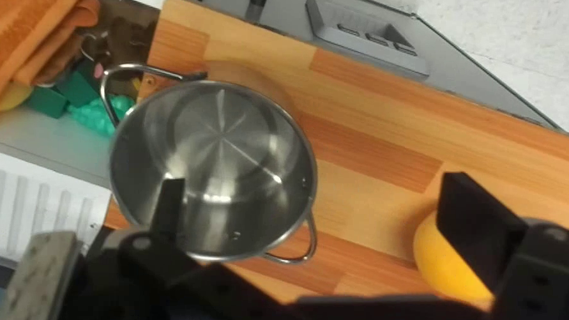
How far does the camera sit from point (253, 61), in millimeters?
About 340 millimeters.

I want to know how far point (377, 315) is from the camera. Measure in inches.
About 3.7 inches.

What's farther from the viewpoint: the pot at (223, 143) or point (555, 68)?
Point (555, 68).

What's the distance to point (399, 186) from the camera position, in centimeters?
About 38.7 centimeters.

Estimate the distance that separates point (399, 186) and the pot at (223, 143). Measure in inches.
About 5.8 inches.

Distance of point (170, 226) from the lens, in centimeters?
About 12.3 centimeters.

